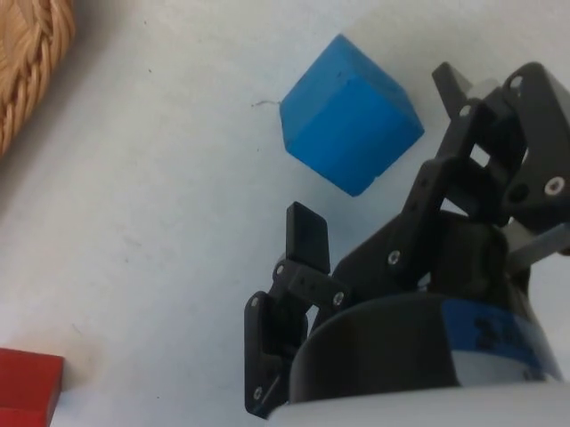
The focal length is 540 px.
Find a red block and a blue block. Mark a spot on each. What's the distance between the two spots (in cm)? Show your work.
Red block: at (27, 388), depth ≈ 39.4 cm
Blue block: at (352, 124), depth ≈ 25.3 cm
Difference across the image ≈ 27.3 cm
Depth difference = 39.4 − 25.3 = 14.1 cm
Straight-line distance = √(difference across the image² + depth difference²) = √(27.3² + 14.1²) = 30.7 cm
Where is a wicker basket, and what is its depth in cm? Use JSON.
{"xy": [27, 67], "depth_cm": 21.7}
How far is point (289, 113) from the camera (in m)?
0.278
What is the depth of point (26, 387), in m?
0.395
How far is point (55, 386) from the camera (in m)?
0.405
